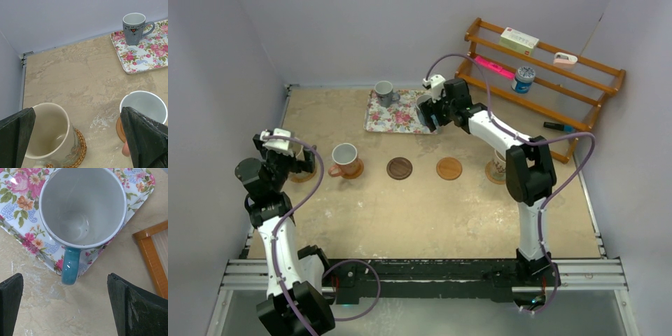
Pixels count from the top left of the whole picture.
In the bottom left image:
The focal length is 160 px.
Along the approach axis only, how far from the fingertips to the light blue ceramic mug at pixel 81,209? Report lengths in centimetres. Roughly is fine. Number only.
12

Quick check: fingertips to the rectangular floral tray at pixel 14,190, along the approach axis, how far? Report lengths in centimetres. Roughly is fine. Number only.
15

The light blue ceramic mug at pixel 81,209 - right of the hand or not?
yep

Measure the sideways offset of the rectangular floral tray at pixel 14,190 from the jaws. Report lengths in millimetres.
79 to the left

